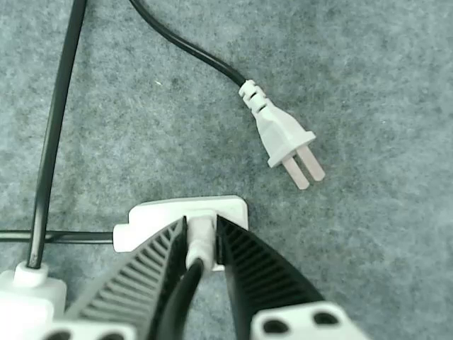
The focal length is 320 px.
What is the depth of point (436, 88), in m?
0.152
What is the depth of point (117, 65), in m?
0.142
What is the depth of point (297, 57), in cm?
14.6
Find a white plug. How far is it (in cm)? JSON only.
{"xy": [285, 138], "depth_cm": 13.2}
